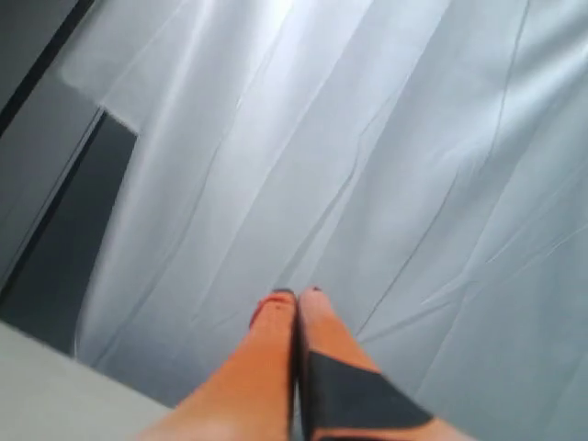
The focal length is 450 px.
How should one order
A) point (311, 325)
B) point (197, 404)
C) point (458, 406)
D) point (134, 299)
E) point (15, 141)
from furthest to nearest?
1. point (15, 141)
2. point (458, 406)
3. point (134, 299)
4. point (311, 325)
5. point (197, 404)

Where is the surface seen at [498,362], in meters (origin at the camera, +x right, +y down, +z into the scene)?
(0.356, 0.282, 0.792)

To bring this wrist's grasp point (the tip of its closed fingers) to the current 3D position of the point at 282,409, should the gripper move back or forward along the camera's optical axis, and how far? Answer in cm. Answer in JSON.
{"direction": "back", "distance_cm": 5.3}

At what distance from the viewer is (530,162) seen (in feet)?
2.48

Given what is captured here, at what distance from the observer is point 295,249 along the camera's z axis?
2.470 ft

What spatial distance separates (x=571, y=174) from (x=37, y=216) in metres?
0.98

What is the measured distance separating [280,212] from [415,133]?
255mm

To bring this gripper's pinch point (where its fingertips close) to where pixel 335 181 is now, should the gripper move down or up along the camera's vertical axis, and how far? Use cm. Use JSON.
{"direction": "up", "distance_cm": 6.2}

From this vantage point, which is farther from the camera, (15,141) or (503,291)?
(15,141)

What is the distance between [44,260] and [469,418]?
85.4 cm

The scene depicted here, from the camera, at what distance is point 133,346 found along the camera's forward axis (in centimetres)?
73.5

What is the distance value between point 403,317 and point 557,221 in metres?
0.30

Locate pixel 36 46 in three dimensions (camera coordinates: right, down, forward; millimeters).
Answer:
(-458, -274, 814)

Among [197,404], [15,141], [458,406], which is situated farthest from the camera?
[15,141]

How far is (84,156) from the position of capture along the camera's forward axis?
2.972 feet

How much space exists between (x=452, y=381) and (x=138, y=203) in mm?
611

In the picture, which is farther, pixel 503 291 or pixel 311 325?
pixel 503 291

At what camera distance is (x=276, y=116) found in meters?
0.72

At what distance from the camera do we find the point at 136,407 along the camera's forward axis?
63.3 cm

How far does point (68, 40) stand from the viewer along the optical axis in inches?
27.96

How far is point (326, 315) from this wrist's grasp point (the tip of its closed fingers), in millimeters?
22

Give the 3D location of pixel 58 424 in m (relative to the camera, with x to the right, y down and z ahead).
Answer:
(-0.268, 0.256, 0.520)

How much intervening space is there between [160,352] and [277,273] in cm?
22.8

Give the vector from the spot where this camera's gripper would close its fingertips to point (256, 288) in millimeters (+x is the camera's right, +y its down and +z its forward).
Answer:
(-63, 115, 636)

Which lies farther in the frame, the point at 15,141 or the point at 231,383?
the point at 15,141

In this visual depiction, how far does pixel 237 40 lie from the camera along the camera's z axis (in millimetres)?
709

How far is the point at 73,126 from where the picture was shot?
903 millimetres
